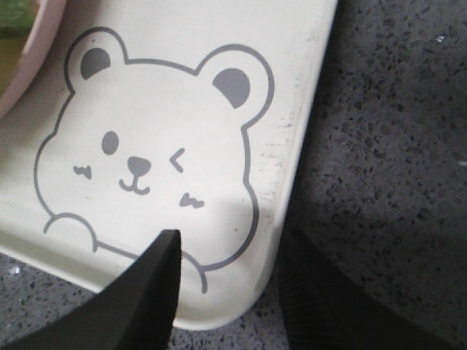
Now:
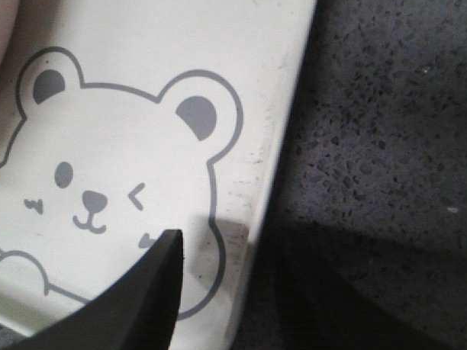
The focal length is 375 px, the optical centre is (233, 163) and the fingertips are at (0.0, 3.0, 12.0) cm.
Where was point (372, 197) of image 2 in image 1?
[391, 155]
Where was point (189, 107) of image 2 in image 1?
[225, 79]
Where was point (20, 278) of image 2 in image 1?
[70, 237]
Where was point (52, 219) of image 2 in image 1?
[100, 183]
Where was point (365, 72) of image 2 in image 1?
[385, 43]
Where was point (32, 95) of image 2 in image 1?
[80, 72]
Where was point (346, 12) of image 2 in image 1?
out of view
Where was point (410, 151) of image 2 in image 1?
[426, 112]
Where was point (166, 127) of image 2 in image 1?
[203, 97]
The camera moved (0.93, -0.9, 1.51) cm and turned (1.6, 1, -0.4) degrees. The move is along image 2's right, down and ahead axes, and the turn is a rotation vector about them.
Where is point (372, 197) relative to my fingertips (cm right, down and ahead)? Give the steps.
In image 1: (391, 155)
Lens distortion: small
Without the rotation = (391, 155) rotated by (-1.6, -1, 0.4) degrees = (383, 167)
Parallax in y = 167 − 197 = -30 px
Pixels from centre = 167 − 163 = 4 px
Depth = (focal length × move down − pixels from centre × move ahead) / parallax = (375 × (-0.9) − 4 × 1.51) / (-30) = (-337.5 − 6.04) / (-30) = -343.54 / (-30) = 11.5 cm
Right of the camera = (x − centre x) × depth / focal length = (372 − 233) × 11.5 / 375 = 4.3 cm
Down from the camera = (y − centre y) × depth / focal length = (197 − 163) × 11.5 / 375 = 1.0 cm
From the fingertips = (right, down, depth) − fingertips = (4.3, 1.0, 11.5) − (0.0, 3.0, 12.0) = (4.3, -2.0, -0.5) cm
Between the fingers? no
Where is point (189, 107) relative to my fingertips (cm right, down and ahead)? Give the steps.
In image 1: (225, 79)
Lens distortion: small
Without the rotation = (225, 79) rotated by (-1.6, -1, 0.4) degrees = (219, 90)
Parallax in x = 219 − 189 = 30 px
Pixels from centre = 219 − 233 = -14 px
Depth = (focal length × move right − pixels from centre × move ahead) / parallax = (375 × 0.93 − (-14) × 1.51) / 30 = (348.75 − (-21.14)) / 30 = 369.89 / 30 = 12.3 cm
Right of the camera = (x − centre x) × depth / focal length = (189 − 233) × 12.3 / 375 = -1.4 cm
Down from the camera = (y − centre y) × depth / focal length = (107 − 163) × 12.3 / 375 = -1.8 cm
From the fingertips = (right, down, depth) − fingertips = (-1.4, -1.8, 12.3) − (0.0, 3.0, 12.0) = (-1.4, -4.8, 0.3) cm
Between the fingers? no
